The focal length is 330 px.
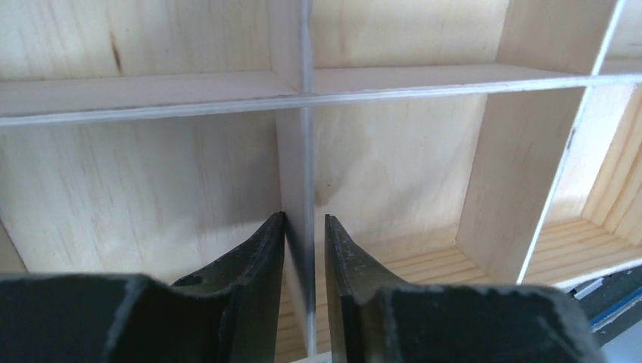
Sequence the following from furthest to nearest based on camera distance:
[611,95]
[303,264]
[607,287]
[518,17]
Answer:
[607,287] > [611,95] > [518,17] > [303,264]

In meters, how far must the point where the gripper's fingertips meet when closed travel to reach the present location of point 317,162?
0.027

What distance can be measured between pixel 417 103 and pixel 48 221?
0.163 meters

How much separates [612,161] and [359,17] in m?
0.189

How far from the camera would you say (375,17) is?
0.131 meters

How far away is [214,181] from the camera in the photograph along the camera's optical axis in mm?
139

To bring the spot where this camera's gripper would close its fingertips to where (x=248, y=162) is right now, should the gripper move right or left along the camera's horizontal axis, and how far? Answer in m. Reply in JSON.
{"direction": "left", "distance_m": 0.025}

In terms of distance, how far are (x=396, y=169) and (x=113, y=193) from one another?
0.414 feet

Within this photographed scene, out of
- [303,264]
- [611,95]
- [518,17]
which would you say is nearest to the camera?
[303,264]

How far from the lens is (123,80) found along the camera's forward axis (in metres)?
0.109

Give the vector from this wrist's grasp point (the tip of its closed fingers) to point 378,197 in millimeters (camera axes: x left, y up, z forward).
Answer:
(-36, 11, 19)

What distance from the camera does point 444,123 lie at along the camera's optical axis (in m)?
0.161

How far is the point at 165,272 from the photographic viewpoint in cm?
15.1

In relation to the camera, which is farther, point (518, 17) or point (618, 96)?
point (618, 96)

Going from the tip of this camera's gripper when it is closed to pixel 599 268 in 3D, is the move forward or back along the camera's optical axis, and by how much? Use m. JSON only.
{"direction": "forward", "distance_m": 0.033}

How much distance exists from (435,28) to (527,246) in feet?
0.355

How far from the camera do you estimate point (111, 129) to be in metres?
0.119

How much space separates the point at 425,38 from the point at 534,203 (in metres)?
0.089

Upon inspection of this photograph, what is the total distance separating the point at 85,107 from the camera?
83 mm

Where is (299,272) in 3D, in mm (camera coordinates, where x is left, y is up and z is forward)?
(8, -35, 127)

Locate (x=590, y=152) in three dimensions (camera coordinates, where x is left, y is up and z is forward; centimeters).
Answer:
(-16.6, 1.9, 19.8)

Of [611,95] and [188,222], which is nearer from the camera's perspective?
[188,222]

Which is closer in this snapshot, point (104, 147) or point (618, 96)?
point (104, 147)

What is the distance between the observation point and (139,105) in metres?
0.083

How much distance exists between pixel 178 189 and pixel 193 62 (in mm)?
52

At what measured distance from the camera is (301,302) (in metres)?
0.130

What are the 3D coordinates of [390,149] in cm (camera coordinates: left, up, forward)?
(-3.4, 1.7, 15.8)
